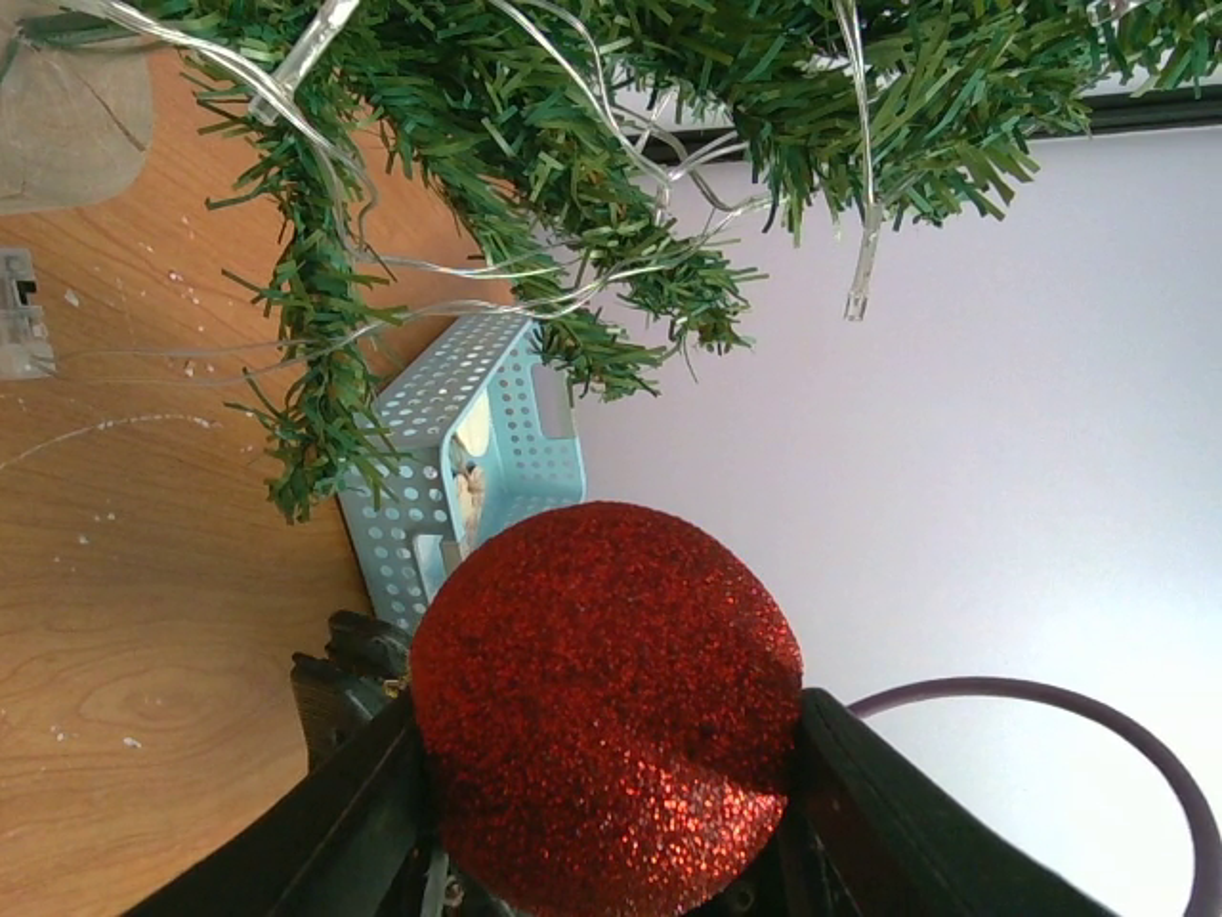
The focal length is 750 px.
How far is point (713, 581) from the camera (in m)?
0.090
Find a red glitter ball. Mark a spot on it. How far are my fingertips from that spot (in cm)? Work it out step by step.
Where the fingertips would meet: at (615, 734), depth ~ 9.5 cm
Red glitter ball: at (608, 669), depth ~ 8.2 cm
Forward = object depth - fingertip depth = 8.2 - 9.5 = -1.3 cm
Right of the fingertips ~ -0.1 cm
Down from the fingertips ~ -1.2 cm
Straight-line distance = sqrt(forward**2 + right**2 + down**2) = sqrt((-1.3)**2 + (-0.1)**2 + (-1.2)**2) = 1.8 cm
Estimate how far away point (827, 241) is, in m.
0.858
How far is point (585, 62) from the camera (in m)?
0.175
